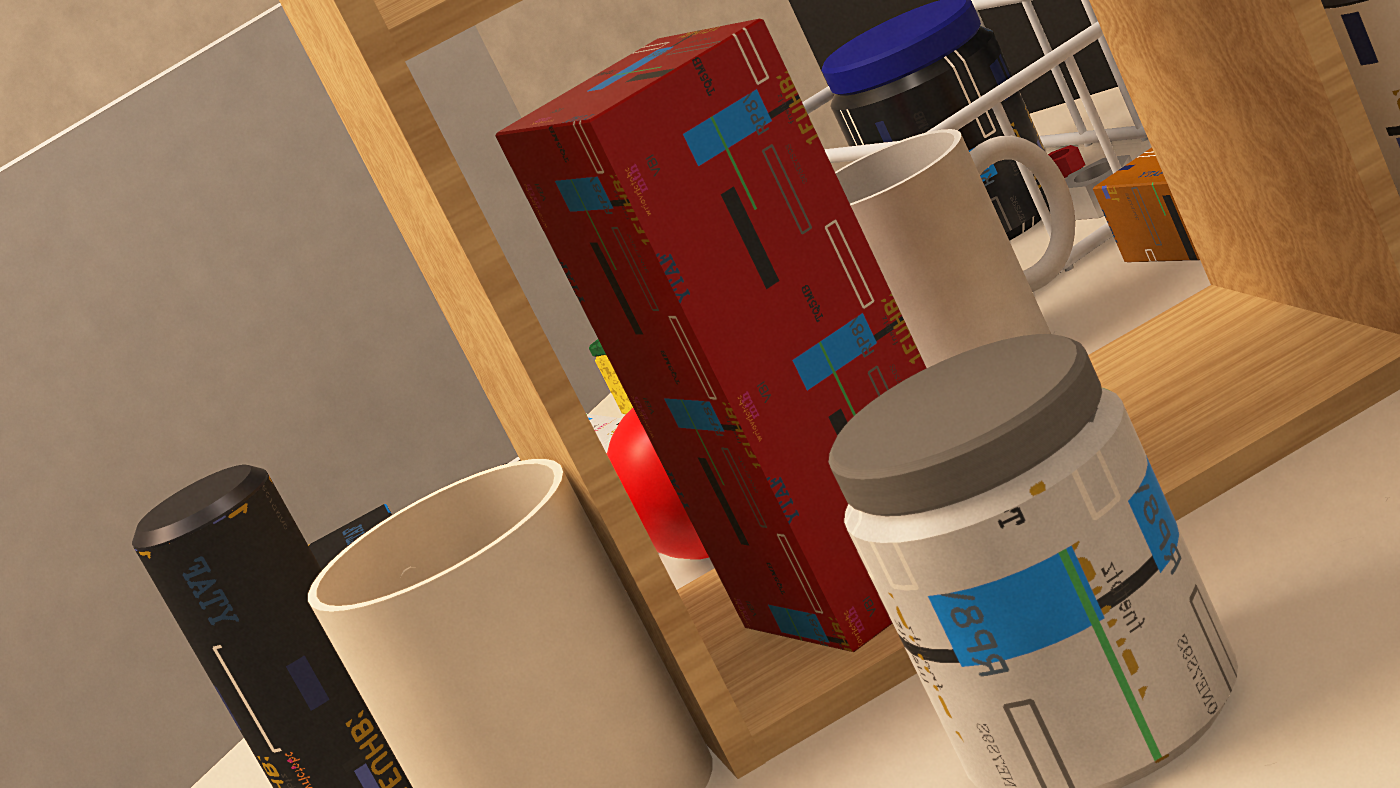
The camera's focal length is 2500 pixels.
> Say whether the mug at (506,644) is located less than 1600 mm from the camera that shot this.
yes
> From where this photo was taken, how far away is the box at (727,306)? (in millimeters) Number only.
791
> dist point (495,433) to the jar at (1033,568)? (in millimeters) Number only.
904
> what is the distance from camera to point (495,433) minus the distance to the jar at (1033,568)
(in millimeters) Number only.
878
